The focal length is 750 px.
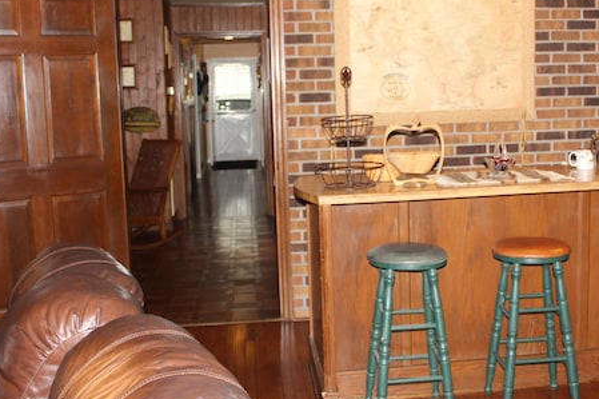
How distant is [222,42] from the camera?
571 inches

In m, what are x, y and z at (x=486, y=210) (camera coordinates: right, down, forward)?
(0.87, 0.05, 3.42)

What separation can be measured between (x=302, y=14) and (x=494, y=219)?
189 centimetres

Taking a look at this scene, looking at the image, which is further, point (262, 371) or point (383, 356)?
point (262, 371)

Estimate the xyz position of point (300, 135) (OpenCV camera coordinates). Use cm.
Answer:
(1, -40, 463)

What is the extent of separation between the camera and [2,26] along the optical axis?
4163 millimetres

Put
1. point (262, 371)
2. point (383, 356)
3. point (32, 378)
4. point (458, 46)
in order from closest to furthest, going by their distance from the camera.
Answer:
1. point (32, 378)
2. point (383, 356)
3. point (262, 371)
4. point (458, 46)

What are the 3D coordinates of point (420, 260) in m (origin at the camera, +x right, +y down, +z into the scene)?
(0.49, 0.25, 3.02)

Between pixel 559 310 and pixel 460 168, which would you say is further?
pixel 460 168

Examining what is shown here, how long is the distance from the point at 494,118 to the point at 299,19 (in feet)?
4.54

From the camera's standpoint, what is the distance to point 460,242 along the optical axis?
3436mm

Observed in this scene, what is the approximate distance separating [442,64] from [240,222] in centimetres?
437

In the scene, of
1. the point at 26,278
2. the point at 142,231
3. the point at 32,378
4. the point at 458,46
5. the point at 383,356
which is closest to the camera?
the point at 32,378

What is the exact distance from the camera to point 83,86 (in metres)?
4.39

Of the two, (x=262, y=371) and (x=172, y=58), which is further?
(x=172, y=58)

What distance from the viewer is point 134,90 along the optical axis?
26.6ft

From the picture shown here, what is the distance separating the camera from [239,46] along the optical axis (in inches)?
583

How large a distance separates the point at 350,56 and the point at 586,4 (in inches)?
62.7

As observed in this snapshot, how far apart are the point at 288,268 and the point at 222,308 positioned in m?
0.61

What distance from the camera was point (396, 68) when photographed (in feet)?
15.0

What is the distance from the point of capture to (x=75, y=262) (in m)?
2.24

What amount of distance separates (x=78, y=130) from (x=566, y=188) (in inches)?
108

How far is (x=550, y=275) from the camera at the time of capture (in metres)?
3.36
